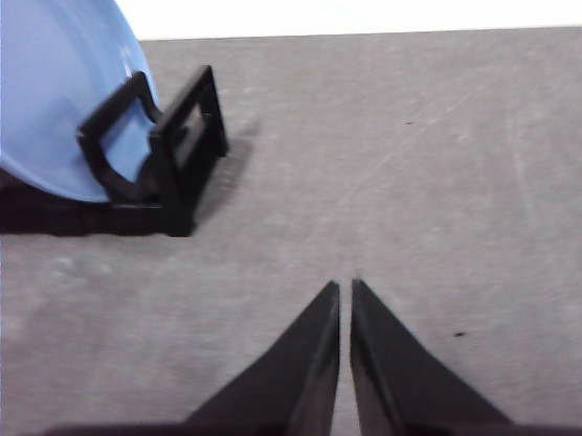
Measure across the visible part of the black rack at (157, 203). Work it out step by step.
True size ≈ 9.8 cm
Opposite edges: (114, 93), (114, 232)
Size in pixels = 232 − 93 = 139 px
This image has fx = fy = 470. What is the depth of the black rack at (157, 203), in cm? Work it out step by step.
Depth = focal length × true size ÷ size in pixels = 470 × 9.8 ÷ 139 = 33.1 cm
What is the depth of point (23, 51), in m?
0.31
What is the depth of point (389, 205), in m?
0.34
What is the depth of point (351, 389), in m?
0.23
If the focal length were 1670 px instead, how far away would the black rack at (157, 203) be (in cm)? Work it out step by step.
Depth = focal length × true size ÷ size in pixels = 1670 × 9.8 ÷ 139 = 117.7 cm
